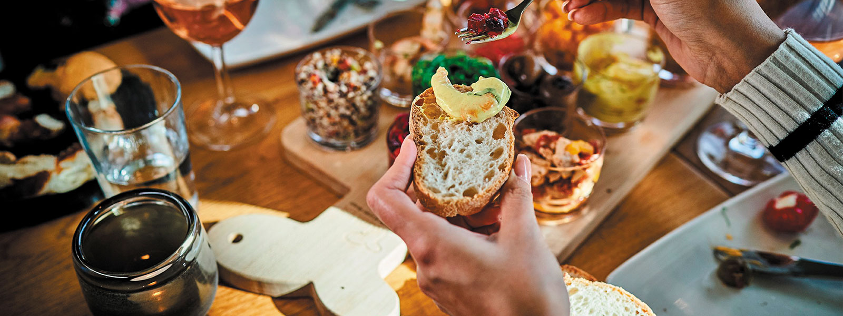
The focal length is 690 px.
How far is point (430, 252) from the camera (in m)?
0.337
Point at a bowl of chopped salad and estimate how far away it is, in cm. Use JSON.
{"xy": [340, 96], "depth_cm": 47.5}
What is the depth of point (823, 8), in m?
0.498
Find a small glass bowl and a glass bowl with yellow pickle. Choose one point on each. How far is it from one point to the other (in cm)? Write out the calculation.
Small glass bowl: at (556, 179), depth: about 44.7 cm
Glass bowl with yellow pickle: at (618, 78), depth: about 51.2 cm
Difference across the image: about 9.4 cm
Depth difference = 51.2 - 44.7 = 6.5 cm
Distance = sqrt(difference across the image^2 + depth difference^2) = sqrt(9.4^2 + 6.5^2) = 11.4 cm
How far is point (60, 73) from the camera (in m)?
0.522
